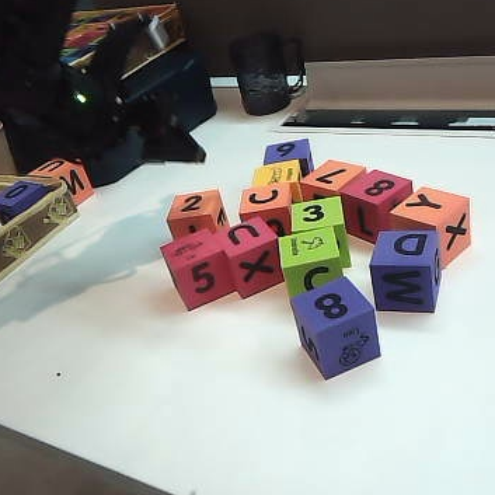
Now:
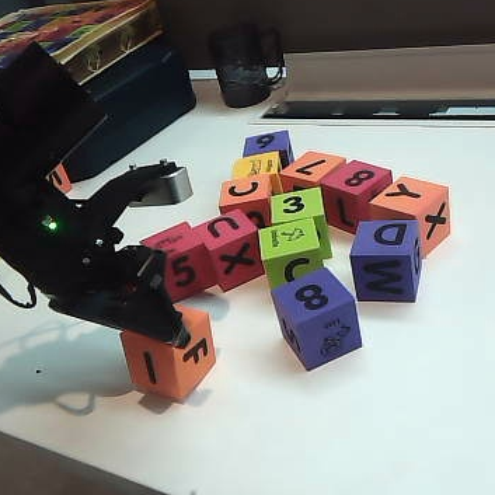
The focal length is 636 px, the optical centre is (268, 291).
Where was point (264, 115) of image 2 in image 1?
[284, 123]
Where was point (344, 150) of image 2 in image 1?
[364, 160]
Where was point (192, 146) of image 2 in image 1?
[213, 153]
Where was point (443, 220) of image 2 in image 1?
[464, 231]
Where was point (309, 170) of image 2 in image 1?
[329, 179]
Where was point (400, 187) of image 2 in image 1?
[420, 197]
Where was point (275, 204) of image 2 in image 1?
[295, 212]
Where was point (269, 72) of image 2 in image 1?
[290, 80]
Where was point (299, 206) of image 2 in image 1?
[319, 215]
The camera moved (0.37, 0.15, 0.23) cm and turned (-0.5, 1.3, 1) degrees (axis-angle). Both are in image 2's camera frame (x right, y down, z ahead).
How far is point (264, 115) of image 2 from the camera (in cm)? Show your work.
In image 1: (284, 123)
Lens distortion: small
Without the rotation = (284, 123) rotated by (0.5, -1.3, -1) degrees = (267, 117)
Disparity in x = 267 - 264 = 3 px, too small to triangulate
Depth by eye: about 90.7 cm
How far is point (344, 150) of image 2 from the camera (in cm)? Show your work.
In image 1: (364, 160)
Lens distortion: small
Without the rotation = (364, 160) rotated by (0.5, -1.3, -1) degrees = (347, 153)
Disparity in x = 347 - 344 = 3 px, too small to triangulate
Depth by eye: about 77.3 cm
